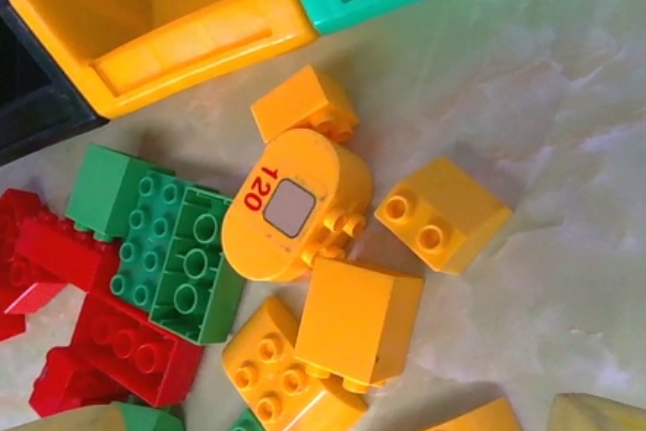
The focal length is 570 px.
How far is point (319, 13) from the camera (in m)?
0.220
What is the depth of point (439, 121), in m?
0.229
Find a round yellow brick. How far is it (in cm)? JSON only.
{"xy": [297, 205], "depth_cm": 21.7}
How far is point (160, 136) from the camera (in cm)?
30.2
